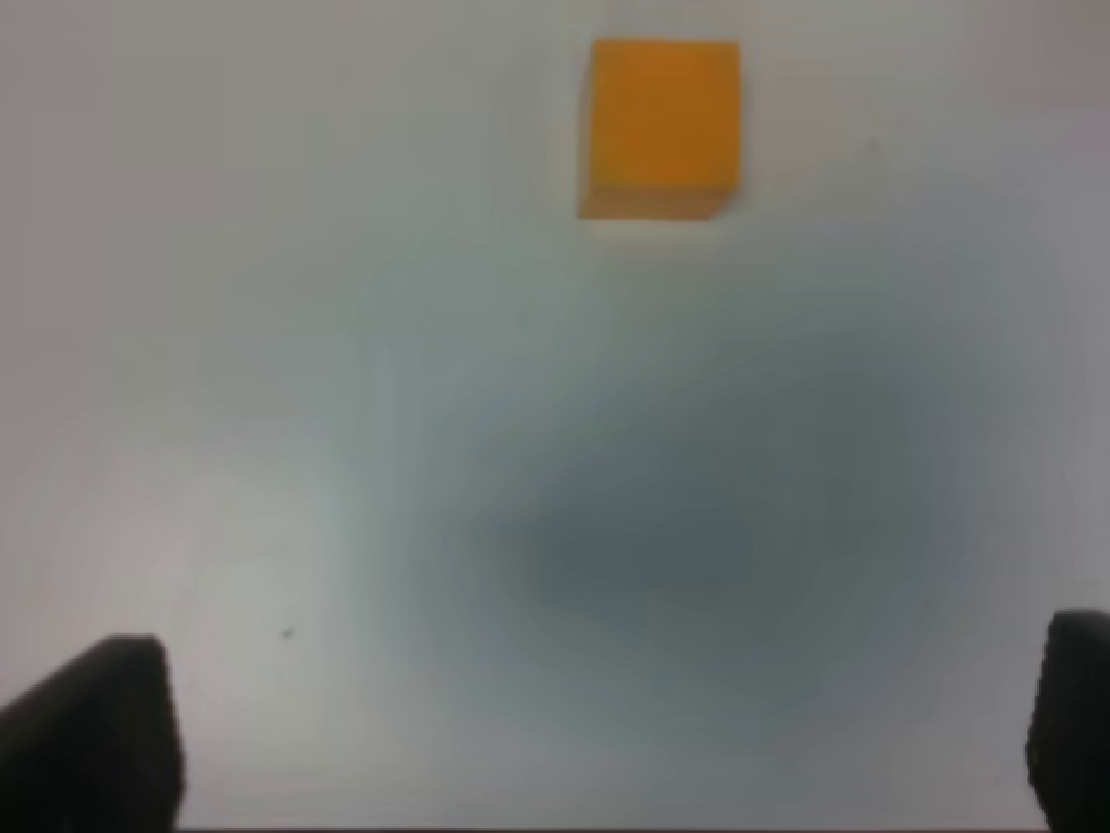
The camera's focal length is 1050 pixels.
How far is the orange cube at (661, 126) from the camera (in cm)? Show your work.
Real span ≈ 4.9 cm
Opposite edges: (659, 217), (663, 42)
Apparent span = √((663 - 659)² + (217 - 42)²) = 175 px
Distance = focal length · real span / apparent span = 1050 · 4.9 / 175 = 29.4 cm
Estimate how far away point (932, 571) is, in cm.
32.3
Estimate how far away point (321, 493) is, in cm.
31.2
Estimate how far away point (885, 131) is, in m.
0.336
